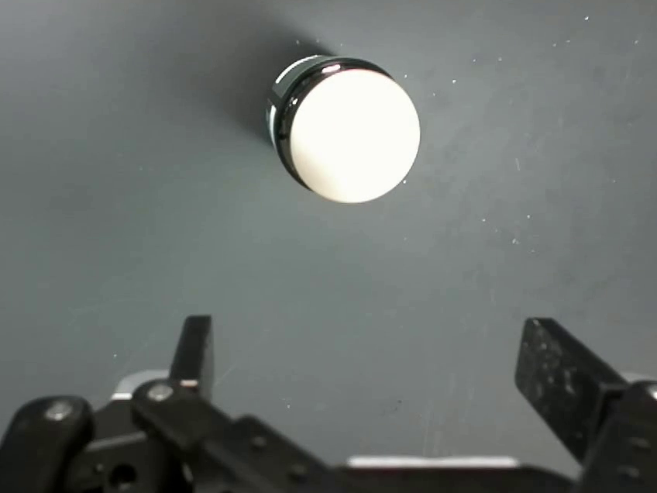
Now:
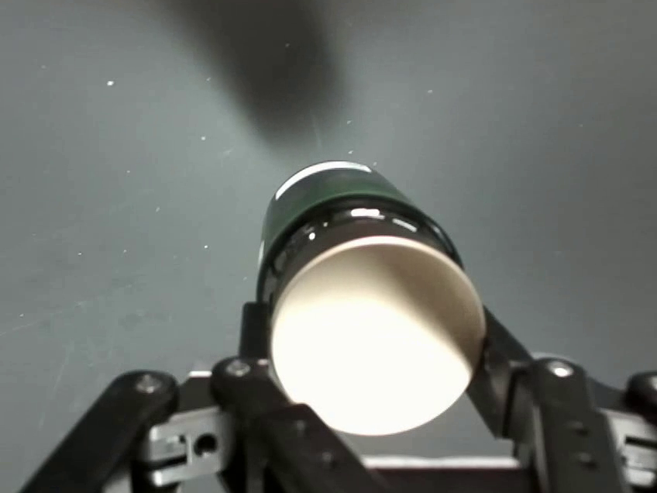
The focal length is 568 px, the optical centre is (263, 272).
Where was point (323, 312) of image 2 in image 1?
out of view
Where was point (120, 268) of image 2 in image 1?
[498, 80]
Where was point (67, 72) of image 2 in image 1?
out of view
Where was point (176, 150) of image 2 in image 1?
out of view
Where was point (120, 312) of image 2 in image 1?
[505, 137]
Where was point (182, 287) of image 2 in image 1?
[568, 80]
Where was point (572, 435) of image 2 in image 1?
on the gripper
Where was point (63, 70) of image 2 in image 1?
out of view
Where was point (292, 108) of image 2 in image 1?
out of view
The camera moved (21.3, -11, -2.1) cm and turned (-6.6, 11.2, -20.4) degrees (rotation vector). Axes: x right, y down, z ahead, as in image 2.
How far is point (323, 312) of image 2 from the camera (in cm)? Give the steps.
Match in image 1: out of view, so can't triangulate
Depth by eye ≈ 14.9 cm
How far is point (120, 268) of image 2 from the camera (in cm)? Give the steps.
Match in image 1: (498, 80)
Lens distortion: small
Corrected for the turn = (498, 80) rotated by (6.6, -11.2, 20.4) degrees = (445, 95)
Parallax in x = 445 − 120 = 325 px
Pixels from centre = 445 − 263 = 182 px
Depth = (focal length × move right − pixels from centre × move ahead) / parallax = (568 × 21.3 − 182 × (-2.1)) / 325 = (12098.4 − (-382.2)) / 325 = 12480.6 / 325 = 38.4 cm
